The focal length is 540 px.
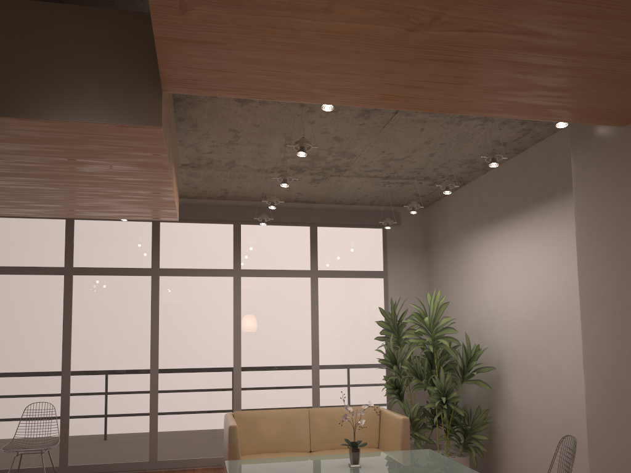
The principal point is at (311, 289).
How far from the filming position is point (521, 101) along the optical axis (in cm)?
280

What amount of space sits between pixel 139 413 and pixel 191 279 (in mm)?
1760

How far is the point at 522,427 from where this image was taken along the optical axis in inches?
211

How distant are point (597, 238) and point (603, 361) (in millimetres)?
756

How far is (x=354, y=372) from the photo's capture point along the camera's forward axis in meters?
7.24

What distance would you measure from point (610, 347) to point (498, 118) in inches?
86.7

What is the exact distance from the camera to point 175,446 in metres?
6.70

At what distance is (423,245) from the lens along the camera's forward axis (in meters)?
7.60

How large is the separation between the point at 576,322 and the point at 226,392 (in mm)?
4152

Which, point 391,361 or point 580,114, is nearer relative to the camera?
point 580,114

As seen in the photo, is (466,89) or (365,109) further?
(365,109)

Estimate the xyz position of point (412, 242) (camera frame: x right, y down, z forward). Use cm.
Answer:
(141, -65, 758)

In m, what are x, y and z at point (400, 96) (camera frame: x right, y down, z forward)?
(0.44, -0.96, 2.72)

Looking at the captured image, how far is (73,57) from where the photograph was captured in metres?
2.57

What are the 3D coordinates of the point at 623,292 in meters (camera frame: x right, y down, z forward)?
(1.81, 0.02, 3.15)

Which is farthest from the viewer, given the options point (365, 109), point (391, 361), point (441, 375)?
point (391, 361)

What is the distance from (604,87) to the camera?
2643 millimetres

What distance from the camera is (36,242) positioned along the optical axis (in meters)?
6.58

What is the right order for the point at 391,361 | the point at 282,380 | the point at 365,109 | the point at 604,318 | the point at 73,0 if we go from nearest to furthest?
the point at 73,0 → the point at 604,318 → the point at 365,109 → the point at 391,361 → the point at 282,380

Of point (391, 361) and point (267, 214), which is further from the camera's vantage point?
point (267, 214)

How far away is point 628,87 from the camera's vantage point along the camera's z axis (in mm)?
2654

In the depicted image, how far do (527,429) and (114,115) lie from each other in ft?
15.1

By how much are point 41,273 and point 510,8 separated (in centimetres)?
612
